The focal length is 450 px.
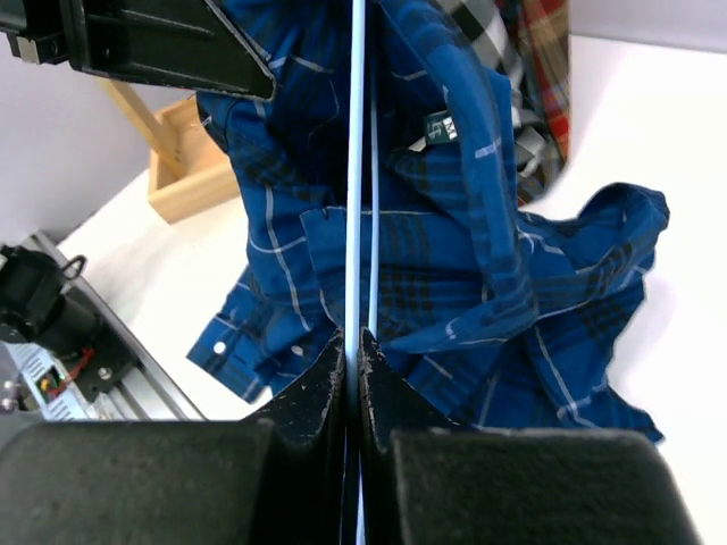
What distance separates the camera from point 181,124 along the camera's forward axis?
0.765 m

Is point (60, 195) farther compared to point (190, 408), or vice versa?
point (60, 195)

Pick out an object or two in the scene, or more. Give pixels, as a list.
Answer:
- small dark tag (442, 127)

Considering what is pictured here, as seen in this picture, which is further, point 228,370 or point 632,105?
point 632,105

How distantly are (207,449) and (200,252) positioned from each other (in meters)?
0.608

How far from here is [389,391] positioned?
9.3 centimetres

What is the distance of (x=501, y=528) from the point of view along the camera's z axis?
3.0 centimetres

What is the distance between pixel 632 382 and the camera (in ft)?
1.180

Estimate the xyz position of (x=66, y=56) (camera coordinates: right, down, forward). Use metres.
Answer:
(-0.129, -0.096, 0.191)

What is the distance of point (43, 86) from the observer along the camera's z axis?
66.6 cm

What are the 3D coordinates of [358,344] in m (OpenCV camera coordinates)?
(-0.001, 0.019, 0.127)

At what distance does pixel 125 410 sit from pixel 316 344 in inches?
10.16

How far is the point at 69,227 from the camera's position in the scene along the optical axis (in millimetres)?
781

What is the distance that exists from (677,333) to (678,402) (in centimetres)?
6.1

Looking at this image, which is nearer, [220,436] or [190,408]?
[220,436]

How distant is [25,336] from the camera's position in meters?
0.475

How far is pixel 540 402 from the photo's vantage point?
356 millimetres

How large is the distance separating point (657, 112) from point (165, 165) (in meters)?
0.668
